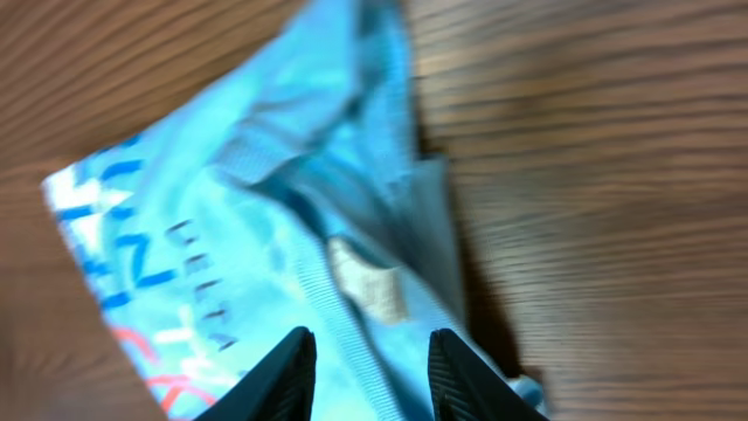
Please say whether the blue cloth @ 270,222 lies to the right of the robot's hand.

No

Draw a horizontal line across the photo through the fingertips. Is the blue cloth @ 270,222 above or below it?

Above

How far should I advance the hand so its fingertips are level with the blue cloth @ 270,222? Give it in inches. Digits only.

3.2

